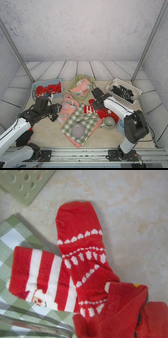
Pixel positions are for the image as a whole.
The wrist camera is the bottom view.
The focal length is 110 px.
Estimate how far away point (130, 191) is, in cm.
18.3
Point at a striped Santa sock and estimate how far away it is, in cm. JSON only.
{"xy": [41, 279], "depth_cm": 16.1}
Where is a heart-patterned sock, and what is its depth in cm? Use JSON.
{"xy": [83, 245], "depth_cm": 16.6}
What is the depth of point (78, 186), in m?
0.178
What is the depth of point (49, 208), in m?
0.179
